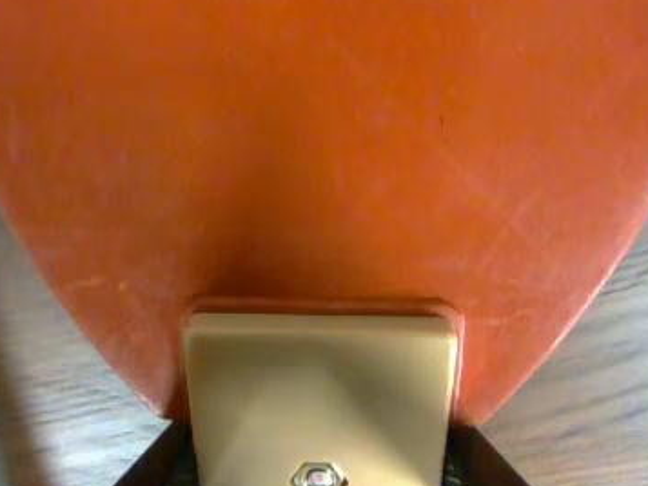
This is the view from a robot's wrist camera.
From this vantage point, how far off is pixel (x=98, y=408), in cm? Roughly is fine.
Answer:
About 15 centimetres
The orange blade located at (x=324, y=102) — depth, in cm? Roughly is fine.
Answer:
About 8 centimetres
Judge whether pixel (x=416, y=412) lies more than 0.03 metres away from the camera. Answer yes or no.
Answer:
Yes
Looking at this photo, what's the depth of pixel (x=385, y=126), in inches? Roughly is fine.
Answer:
About 3 inches
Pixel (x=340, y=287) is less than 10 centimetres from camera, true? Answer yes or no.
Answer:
Yes
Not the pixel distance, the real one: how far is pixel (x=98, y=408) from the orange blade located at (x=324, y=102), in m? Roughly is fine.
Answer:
About 0.11 metres
